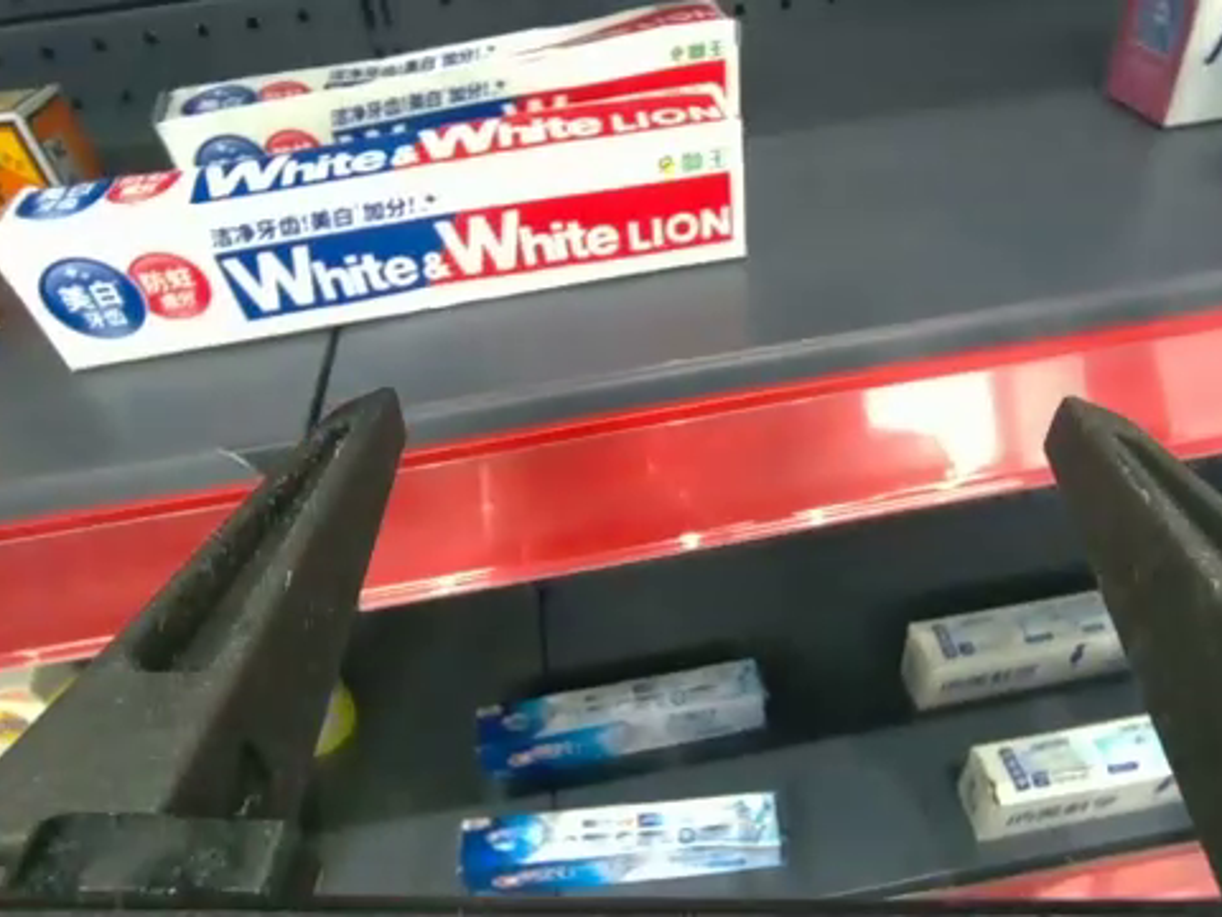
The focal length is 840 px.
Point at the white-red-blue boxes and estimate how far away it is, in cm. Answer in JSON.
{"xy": [370, 255], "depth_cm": 24.4}
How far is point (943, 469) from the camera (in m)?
0.231
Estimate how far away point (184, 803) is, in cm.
6.9
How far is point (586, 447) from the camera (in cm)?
21.8
